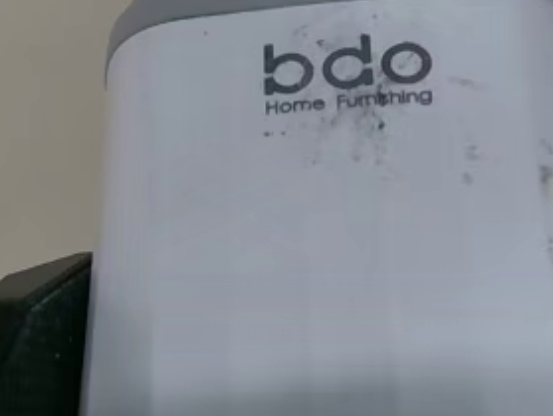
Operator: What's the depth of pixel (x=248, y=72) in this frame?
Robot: About 9.5 cm.
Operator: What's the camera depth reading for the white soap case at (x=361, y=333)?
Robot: About 7.7 cm.
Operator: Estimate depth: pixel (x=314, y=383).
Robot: About 7.5 cm.
